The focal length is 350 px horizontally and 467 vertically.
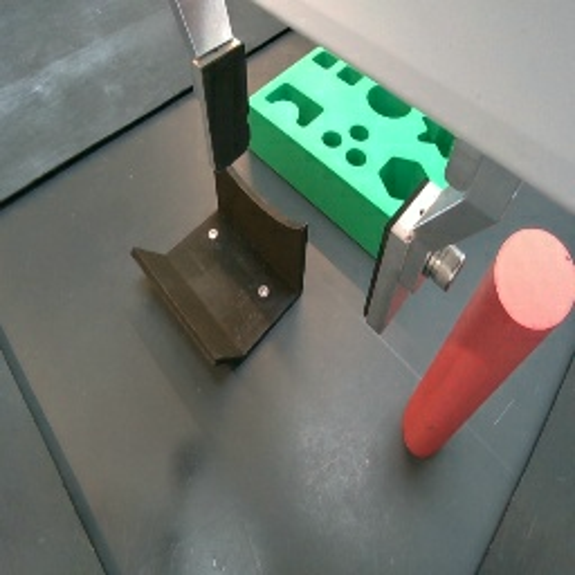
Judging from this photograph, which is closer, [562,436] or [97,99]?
[562,436]

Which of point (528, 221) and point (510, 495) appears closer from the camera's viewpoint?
point (510, 495)

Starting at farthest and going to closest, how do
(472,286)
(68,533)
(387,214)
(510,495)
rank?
(472,286), (387,214), (510,495), (68,533)

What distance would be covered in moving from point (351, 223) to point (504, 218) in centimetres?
18.4

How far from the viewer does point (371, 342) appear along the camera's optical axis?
0.323 metres

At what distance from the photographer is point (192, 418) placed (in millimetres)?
288

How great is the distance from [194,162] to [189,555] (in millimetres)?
315

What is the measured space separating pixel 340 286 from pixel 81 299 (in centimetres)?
25.2

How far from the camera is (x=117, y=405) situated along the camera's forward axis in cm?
29.2

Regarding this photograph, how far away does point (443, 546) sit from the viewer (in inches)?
9.88

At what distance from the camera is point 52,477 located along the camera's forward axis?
25.4 centimetres

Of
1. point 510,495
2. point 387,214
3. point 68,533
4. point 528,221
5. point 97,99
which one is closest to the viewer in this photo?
point 68,533

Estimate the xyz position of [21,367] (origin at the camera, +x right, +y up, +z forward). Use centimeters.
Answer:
(-22.8, -5.3, 30.4)

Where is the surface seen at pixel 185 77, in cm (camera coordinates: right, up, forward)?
(-13.2, 21.7, 48.1)

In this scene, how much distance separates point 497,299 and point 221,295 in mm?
233

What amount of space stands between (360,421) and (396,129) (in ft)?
0.787

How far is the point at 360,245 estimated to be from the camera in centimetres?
37.2

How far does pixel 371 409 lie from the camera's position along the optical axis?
0.967 ft

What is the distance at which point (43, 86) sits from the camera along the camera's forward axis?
1.318 feet

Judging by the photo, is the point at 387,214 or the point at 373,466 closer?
the point at 373,466

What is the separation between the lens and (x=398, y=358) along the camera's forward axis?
31.6cm

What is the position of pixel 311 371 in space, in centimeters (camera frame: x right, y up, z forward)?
(2.7, -5.6, 30.9)

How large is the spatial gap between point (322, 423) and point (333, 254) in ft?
0.447
